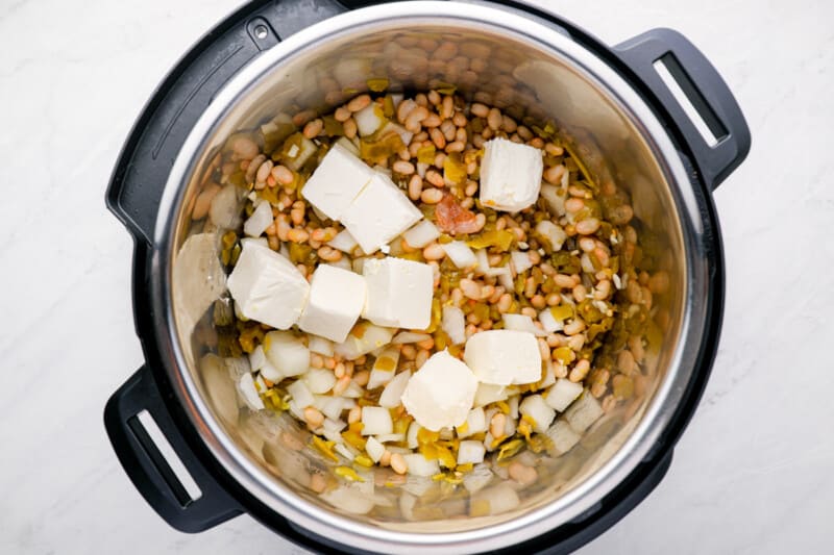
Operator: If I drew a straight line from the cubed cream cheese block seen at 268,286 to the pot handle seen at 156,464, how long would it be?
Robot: ~9.1 centimeters
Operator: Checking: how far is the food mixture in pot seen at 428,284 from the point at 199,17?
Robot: ~17.6 centimeters
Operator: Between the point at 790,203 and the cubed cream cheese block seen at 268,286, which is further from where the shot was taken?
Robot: The point at 790,203
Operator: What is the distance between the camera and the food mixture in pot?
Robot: ~51.7 centimeters
